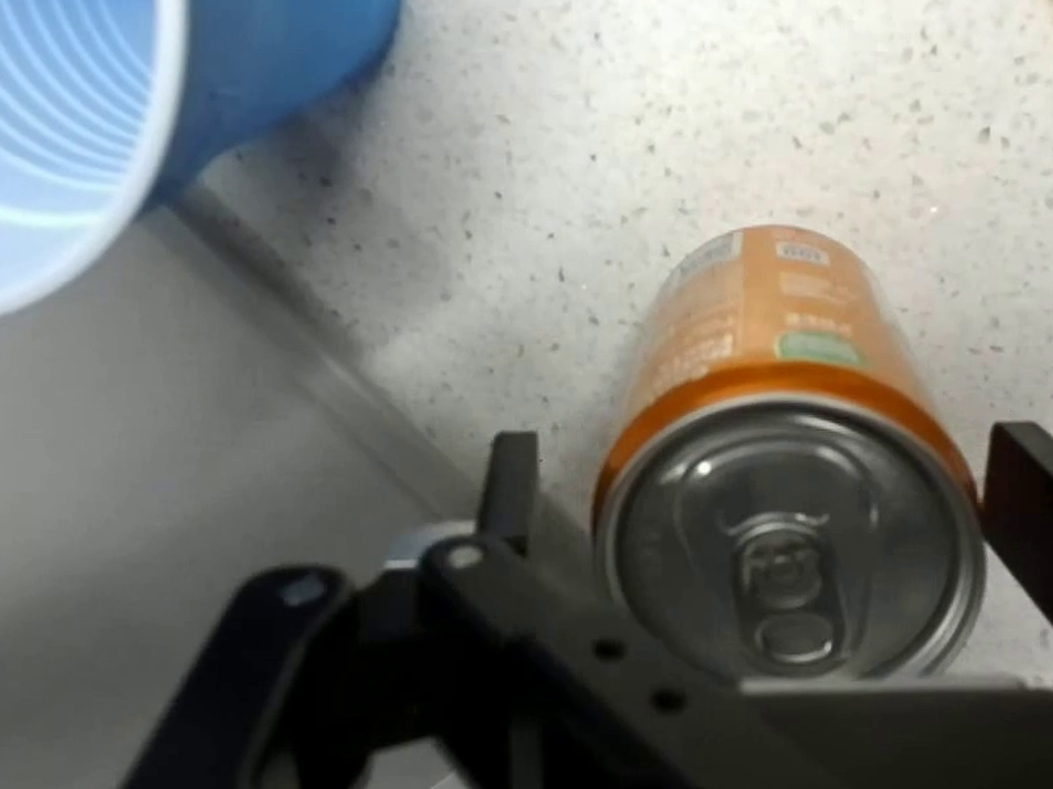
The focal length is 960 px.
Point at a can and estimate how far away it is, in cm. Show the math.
Position in the image: (791, 555)
Edge pixels: (608, 453), (960, 453)
Span in pixels = 960 - 608 = 352 px
Real span: about 5.1 cm
Depth = focal length * real span / span in pixels = 960 * 5.1 / 352 = 13.9 cm
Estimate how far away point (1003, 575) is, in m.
0.243
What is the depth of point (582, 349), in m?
0.238
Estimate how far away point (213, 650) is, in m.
0.099
